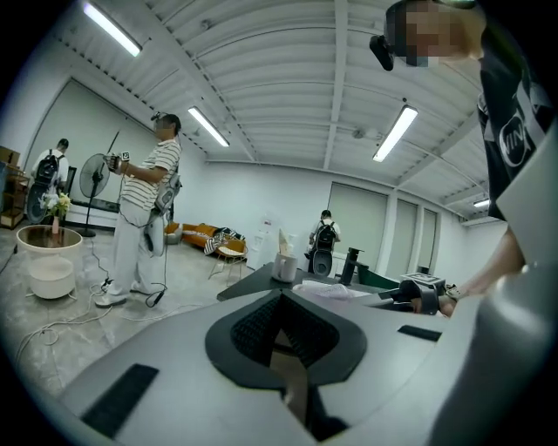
In the real scene, the spot at (275, 165) and the spot at (253, 118) are separated by 4.6 ft, point to point.
The distance of the spot at (202, 242) from the spot at (231, 191) is about 5.2 ft.
The spot at (253, 118) sits 6.9 ft from the camera.
The spot at (388, 185) sits 8.3 ft from the camera.
The spot at (231, 191) and the spot at (273, 104) differ in depth, and the closer of them is the spot at (273, 104).
The spot at (249, 210) has a depth from the camera of 11.0 ft.
